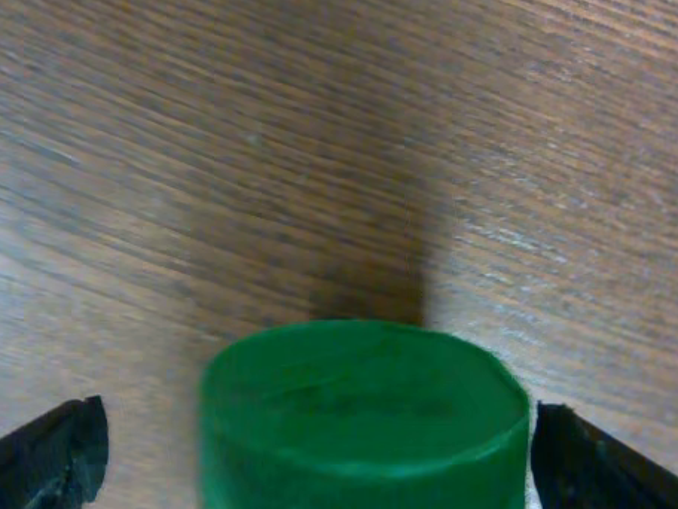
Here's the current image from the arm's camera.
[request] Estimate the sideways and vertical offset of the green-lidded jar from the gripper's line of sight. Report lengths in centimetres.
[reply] Right 1.2 centimetres / up 0.4 centimetres
